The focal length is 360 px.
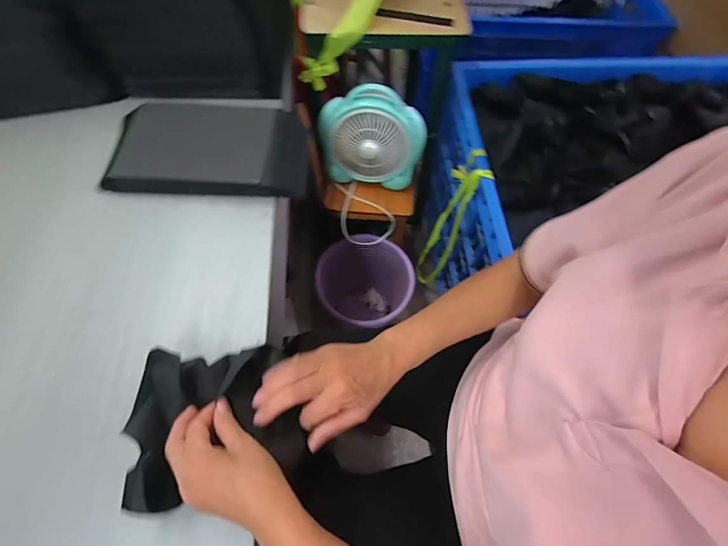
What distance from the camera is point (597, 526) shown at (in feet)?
0.685

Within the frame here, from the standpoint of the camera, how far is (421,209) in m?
1.277

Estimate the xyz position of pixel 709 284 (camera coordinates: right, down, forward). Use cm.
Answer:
(16.0, 0.5, 16.5)

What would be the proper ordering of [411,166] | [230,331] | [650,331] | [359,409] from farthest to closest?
1. [411,166]
2. [230,331]
3. [359,409]
4. [650,331]

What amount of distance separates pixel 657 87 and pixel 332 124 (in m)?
0.844

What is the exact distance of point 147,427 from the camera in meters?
0.361

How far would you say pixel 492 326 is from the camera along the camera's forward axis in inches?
17.33

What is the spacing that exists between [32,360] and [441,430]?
1.982ft

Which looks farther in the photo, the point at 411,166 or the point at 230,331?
the point at 411,166

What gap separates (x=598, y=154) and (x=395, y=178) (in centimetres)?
48.9

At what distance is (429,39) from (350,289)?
2.496ft

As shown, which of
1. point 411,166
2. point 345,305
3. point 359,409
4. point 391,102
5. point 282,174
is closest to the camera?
point 359,409

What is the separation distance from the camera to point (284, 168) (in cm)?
55.3

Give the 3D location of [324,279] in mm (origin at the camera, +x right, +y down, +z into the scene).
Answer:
(-109, 17, 974)

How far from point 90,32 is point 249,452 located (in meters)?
0.599

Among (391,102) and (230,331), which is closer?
(230,331)

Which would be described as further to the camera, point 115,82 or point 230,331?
point 115,82

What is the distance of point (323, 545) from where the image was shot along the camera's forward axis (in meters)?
0.300

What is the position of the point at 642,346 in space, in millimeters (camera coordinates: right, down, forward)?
(158, 42, 202)

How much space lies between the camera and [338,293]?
122.8cm

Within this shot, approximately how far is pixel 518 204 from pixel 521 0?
1409mm

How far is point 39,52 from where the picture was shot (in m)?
0.511

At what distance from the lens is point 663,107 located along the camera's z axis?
900 mm
